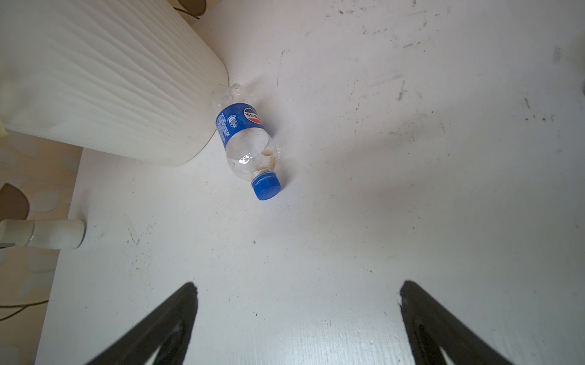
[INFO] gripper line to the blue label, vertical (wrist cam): up: 4.0 cm
